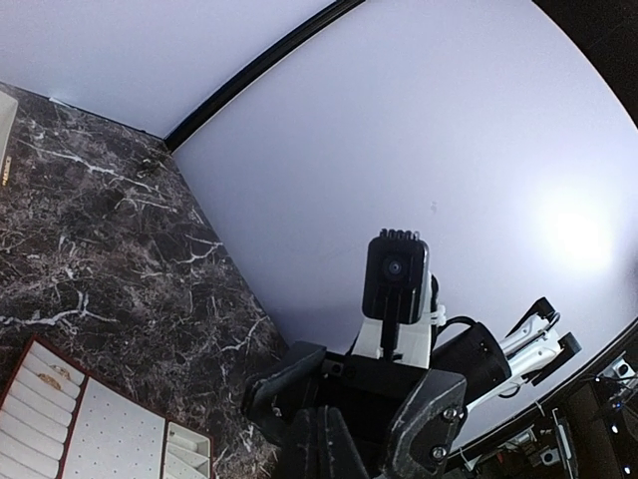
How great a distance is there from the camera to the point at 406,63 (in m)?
0.668

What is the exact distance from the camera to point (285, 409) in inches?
6.98

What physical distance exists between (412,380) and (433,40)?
2.452ft

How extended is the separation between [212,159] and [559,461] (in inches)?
46.05

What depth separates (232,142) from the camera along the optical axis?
0.775 metres

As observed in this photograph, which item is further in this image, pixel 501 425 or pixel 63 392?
pixel 501 425

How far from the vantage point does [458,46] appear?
63.5 cm

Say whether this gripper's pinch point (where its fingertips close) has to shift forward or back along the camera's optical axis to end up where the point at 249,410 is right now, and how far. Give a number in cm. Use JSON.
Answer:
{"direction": "forward", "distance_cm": 3.0}

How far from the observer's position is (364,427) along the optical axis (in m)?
0.173

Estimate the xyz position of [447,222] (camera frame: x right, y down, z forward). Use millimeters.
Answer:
(274, -39, 650)

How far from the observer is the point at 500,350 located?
225 mm

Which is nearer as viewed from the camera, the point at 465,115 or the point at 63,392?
the point at 63,392

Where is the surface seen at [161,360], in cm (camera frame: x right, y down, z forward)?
(-17.4, 14.0, 36.0)

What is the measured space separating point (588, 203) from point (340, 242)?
559 mm

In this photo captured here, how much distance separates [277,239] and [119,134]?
401 mm

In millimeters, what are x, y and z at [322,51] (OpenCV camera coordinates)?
(28, -444, 718)

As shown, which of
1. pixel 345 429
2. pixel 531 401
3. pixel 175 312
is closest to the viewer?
pixel 345 429

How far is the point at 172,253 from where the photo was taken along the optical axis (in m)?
0.514

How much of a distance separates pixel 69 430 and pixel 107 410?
1.75 inches

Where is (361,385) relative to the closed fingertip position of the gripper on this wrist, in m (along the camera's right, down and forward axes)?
(0.026, 0.027, 0.088)

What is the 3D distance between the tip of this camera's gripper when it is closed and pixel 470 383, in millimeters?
189

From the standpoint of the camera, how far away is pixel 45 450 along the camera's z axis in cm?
16.3

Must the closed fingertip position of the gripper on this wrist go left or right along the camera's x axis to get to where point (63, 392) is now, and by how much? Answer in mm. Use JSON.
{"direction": "left", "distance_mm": 204}

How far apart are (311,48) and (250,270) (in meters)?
0.542

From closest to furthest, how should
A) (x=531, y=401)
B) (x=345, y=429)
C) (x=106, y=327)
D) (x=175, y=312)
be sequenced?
(x=345, y=429)
(x=106, y=327)
(x=175, y=312)
(x=531, y=401)

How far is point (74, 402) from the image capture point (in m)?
0.212

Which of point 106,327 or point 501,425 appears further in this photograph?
point 501,425
